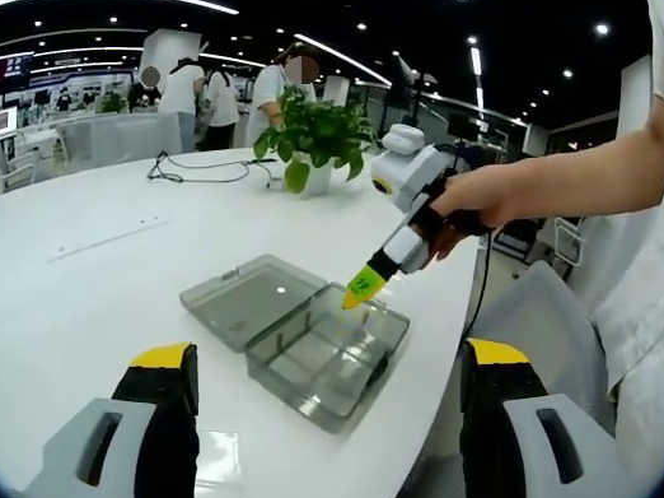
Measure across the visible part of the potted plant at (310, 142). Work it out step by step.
Actual span: about 29.1 cm
Endpoints: (271, 126), (363, 164)
Apparent span = sqrt((363 - 271)^2 + (164 - 126)^2) = 100 px
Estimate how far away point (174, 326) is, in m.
0.270
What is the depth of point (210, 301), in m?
0.294
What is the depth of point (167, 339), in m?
0.249
